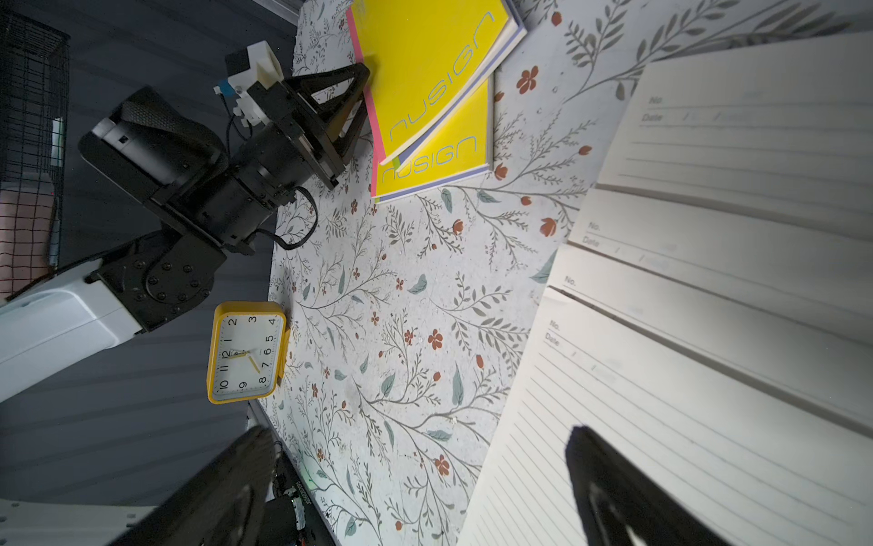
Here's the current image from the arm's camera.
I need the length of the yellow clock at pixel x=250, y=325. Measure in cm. 15.6 cm
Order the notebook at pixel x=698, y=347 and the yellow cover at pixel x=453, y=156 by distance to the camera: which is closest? the notebook
